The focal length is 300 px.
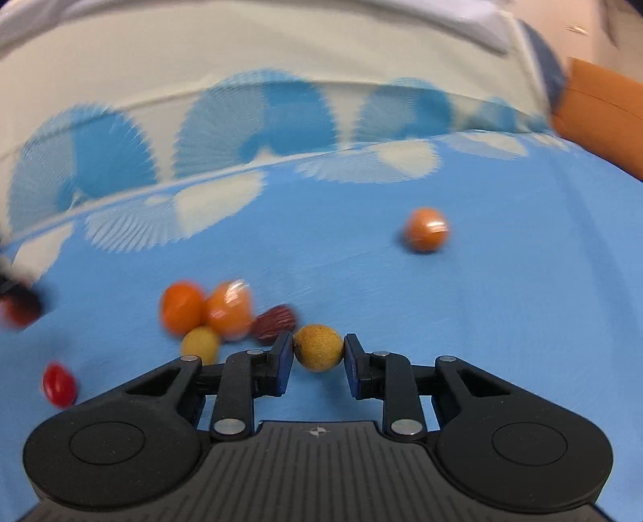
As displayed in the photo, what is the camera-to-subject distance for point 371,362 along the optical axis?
0.335 ft

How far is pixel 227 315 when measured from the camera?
171 mm

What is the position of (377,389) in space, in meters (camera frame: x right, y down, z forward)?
(0.019, 0.040, 0.092)

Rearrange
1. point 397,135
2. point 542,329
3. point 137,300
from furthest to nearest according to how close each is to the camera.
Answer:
1. point 397,135
2. point 137,300
3. point 542,329

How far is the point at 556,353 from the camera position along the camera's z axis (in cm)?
14.8

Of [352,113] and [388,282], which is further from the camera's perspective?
[352,113]

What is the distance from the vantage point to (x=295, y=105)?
417 mm

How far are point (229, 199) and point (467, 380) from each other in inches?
12.98

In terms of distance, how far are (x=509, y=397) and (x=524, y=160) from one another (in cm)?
56.9

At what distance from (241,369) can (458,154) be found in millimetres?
504

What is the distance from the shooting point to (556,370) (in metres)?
0.137

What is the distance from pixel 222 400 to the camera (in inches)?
2.63

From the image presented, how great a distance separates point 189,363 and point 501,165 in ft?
1.712

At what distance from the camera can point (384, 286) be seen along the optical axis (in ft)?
0.704

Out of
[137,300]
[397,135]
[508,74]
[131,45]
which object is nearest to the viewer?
[137,300]

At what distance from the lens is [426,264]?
0.762 ft

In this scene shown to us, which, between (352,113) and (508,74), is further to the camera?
(508,74)

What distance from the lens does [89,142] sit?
0.301m

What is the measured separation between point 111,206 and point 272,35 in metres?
0.351

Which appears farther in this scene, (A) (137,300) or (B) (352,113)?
(B) (352,113)

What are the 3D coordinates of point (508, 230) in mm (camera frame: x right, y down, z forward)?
(197, -40, 268)

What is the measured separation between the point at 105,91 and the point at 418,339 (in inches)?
18.85

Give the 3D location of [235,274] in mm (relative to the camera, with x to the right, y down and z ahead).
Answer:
(-68, 5, 234)
